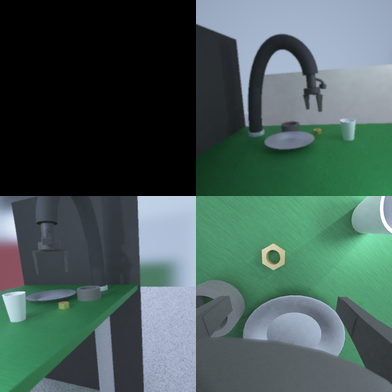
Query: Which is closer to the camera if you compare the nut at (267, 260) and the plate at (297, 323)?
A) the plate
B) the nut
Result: B
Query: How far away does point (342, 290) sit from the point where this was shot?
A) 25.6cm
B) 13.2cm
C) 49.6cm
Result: A
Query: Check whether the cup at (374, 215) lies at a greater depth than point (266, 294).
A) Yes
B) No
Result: B
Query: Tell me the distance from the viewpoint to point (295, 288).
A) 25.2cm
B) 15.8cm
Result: A
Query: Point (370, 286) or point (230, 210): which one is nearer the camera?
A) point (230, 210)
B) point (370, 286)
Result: A
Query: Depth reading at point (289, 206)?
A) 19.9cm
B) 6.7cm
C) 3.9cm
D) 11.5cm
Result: A
